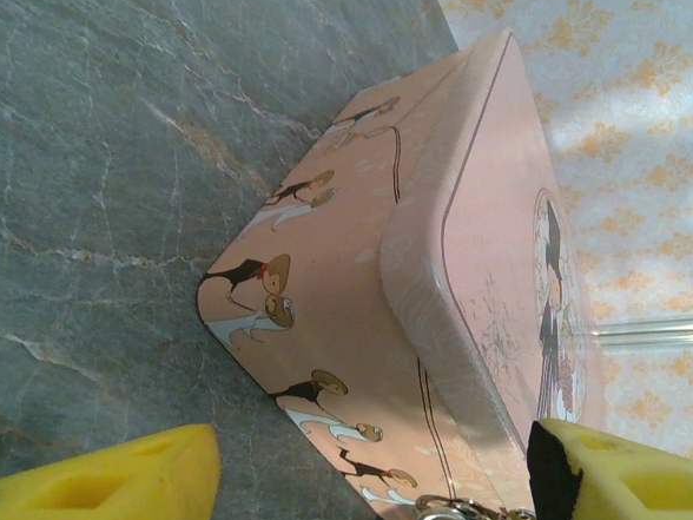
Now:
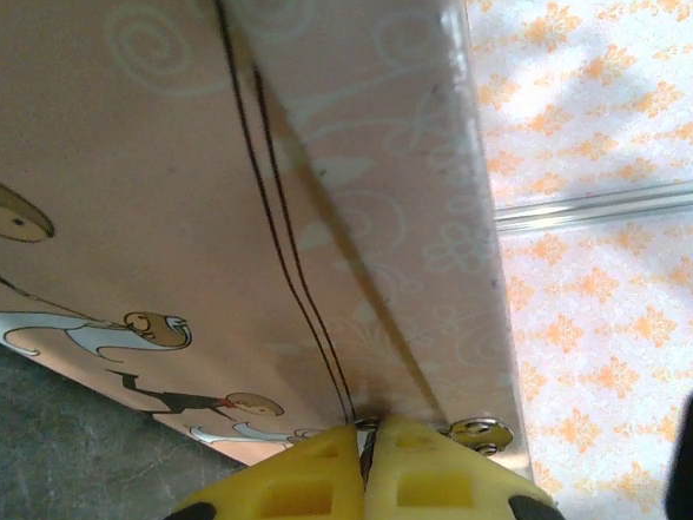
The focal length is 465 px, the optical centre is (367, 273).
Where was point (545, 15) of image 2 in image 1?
[664, 164]
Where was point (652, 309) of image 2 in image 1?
out of view
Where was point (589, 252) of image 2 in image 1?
out of view
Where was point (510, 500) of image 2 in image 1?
on the gripper
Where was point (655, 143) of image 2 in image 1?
out of view
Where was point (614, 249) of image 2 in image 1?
out of view
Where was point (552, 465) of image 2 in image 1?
out of view
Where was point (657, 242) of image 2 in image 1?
out of view
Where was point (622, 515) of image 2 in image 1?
out of view
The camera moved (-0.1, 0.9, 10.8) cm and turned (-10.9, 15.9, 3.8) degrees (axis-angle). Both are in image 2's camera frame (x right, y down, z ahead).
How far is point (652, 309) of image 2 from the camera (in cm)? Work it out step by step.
Same point in image 1: out of view, so can't triangulate
Depth ≈ 67.7 cm
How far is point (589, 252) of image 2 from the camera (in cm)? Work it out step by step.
Same point in image 1: out of view, so can't triangulate
Depth ≈ 73.9 cm
